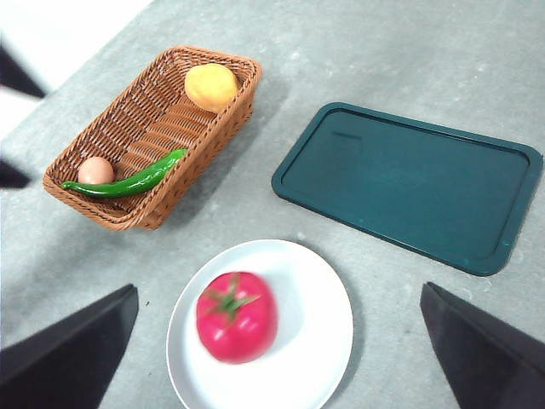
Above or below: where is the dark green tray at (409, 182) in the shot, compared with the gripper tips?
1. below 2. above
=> 2
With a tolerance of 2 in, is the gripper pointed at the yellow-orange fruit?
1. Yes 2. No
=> 2
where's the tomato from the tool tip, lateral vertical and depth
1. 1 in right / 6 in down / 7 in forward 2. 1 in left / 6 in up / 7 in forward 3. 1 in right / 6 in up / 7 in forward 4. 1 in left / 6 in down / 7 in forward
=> 4
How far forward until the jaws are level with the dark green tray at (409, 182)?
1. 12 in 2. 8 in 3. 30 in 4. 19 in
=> 1
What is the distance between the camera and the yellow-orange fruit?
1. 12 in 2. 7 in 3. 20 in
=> 3
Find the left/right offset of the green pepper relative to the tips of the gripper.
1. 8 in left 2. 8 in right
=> 1
